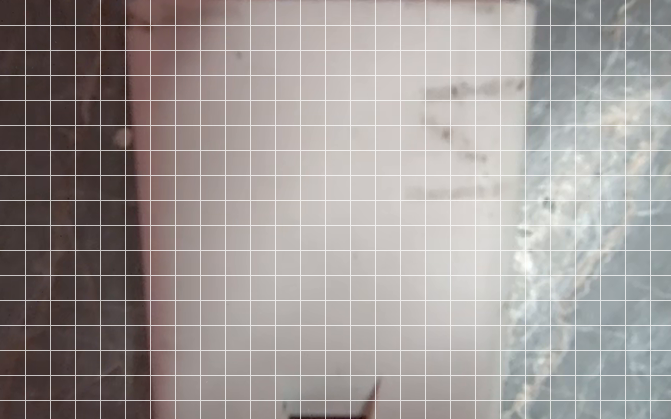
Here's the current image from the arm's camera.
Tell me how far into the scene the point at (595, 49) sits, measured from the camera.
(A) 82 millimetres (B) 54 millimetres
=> A
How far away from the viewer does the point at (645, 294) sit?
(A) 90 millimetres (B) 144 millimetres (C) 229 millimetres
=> A
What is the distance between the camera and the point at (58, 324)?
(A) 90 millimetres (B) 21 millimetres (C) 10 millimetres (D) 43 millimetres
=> A
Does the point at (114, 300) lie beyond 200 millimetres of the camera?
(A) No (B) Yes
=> A
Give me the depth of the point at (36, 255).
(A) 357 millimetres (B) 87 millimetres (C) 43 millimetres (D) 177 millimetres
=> B
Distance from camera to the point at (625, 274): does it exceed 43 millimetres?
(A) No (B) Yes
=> B
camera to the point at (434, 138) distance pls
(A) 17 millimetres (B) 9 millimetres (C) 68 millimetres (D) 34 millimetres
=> C
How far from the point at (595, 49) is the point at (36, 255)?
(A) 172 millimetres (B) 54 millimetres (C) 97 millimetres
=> C
